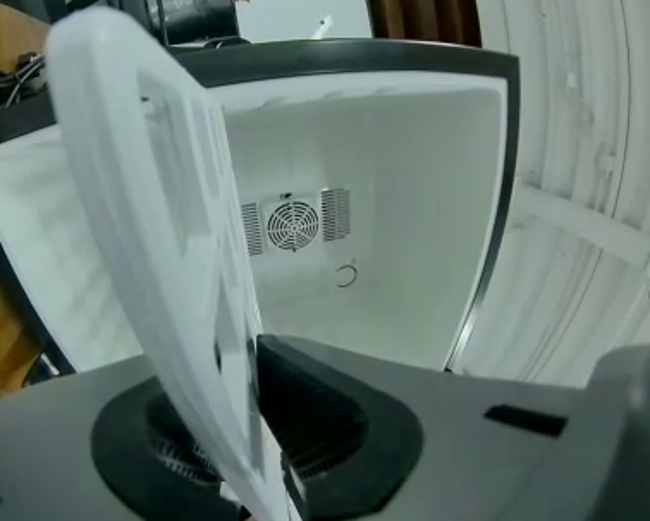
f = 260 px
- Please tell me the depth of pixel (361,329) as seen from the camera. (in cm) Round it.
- 46 cm.
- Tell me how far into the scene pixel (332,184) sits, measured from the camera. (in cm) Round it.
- 37 cm.
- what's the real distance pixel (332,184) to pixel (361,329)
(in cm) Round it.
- 25 cm.
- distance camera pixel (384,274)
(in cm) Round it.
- 45 cm.
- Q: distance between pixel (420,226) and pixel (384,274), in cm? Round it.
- 14 cm.
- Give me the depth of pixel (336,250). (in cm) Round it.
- 43 cm.
